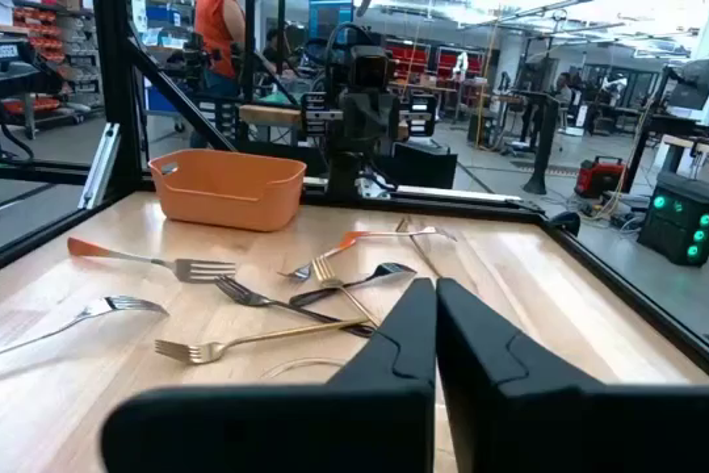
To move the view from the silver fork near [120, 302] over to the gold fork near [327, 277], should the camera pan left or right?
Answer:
right
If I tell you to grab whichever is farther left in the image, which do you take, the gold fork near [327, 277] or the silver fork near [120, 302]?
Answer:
the silver fork
